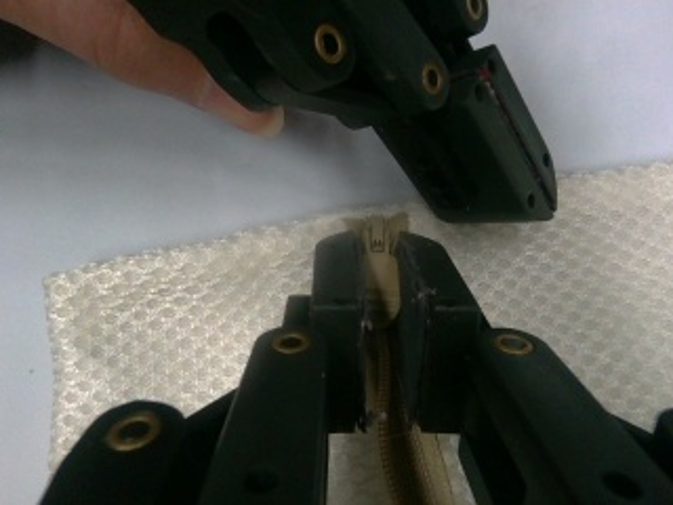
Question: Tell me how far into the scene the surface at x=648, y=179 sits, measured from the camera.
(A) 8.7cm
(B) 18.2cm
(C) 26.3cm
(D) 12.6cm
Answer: (D)

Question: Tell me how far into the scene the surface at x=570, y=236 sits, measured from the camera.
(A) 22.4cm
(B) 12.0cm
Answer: (B)

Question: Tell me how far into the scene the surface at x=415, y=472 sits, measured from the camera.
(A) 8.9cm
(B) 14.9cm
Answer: (A)

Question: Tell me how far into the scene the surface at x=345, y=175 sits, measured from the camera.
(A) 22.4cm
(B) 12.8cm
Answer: (B)

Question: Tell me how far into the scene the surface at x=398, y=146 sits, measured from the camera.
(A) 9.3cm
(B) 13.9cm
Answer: (A)

